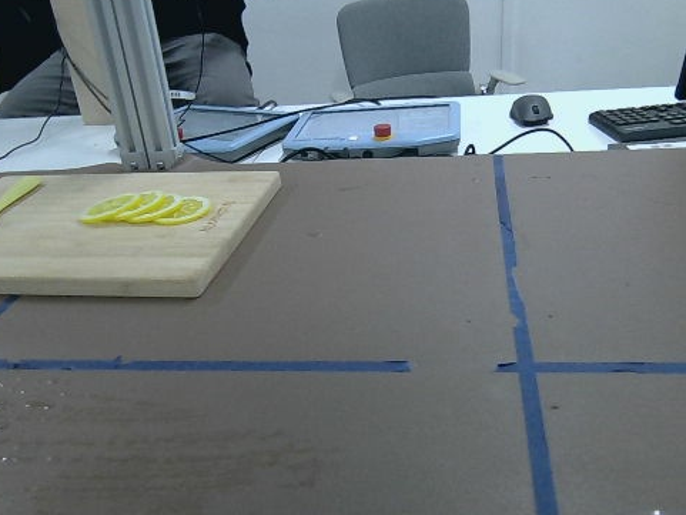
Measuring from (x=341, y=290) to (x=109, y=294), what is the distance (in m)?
0.183

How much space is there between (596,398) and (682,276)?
0.167 metres

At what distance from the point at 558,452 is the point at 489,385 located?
0.063 metres

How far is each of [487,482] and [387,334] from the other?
0.472 feet

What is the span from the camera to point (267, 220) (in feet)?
2.096

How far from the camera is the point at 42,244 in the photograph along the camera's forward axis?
1.932 feet

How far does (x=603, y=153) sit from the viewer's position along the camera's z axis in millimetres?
720

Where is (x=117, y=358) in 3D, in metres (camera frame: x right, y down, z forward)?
(-0.151, 0.068, 0.448)

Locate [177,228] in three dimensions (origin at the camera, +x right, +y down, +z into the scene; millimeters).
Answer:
(-146, -25, 591)

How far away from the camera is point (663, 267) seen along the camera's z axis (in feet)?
1.606

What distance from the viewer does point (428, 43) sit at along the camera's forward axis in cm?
215.3

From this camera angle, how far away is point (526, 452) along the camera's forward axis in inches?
13.16

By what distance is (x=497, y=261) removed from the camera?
0.521 metres

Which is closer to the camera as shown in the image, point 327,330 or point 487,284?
point 327,330

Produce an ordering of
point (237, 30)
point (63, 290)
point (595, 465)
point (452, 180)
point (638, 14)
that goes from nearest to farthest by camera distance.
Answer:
point (595, 465) → point (63, 290) → point (452, 180) → point (237, 30) → point (638, 14)

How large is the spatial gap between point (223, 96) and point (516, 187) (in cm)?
102.1

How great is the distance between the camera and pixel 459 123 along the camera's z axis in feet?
3.676

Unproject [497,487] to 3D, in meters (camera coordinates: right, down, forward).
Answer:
(0.075, 0.112, 0.316)

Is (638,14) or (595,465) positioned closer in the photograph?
(595,465)

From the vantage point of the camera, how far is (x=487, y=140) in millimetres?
1120

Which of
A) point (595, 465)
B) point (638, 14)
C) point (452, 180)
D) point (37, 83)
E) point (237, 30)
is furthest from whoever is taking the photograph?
point (638, 14)

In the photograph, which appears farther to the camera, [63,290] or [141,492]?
[63,290]

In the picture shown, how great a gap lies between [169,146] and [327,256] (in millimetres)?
308
